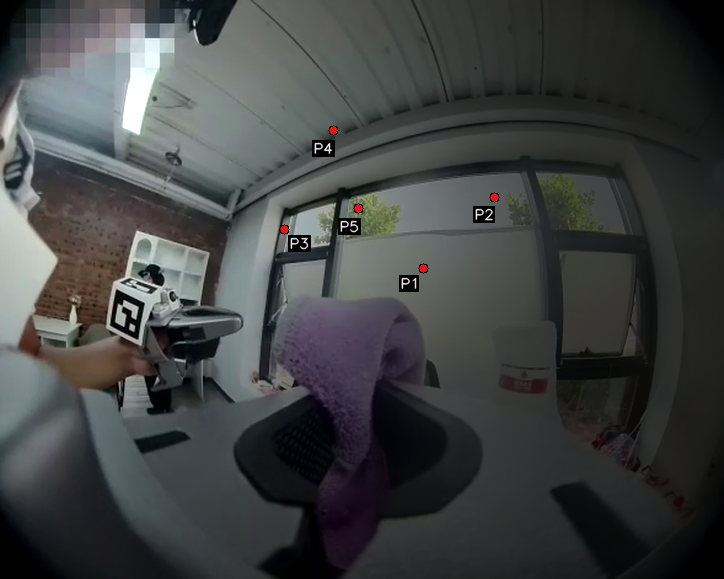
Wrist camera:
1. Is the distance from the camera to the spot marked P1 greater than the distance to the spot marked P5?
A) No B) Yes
A) No
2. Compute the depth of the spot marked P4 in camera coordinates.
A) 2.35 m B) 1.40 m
B) 1.40 m
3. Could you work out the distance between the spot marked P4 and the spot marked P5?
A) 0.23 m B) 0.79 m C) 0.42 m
B) 0.79 m
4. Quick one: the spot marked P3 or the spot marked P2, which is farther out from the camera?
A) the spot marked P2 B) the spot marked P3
B) the spot marked P3
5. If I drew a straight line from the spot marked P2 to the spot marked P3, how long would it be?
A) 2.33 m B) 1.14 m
A) 2.33 m
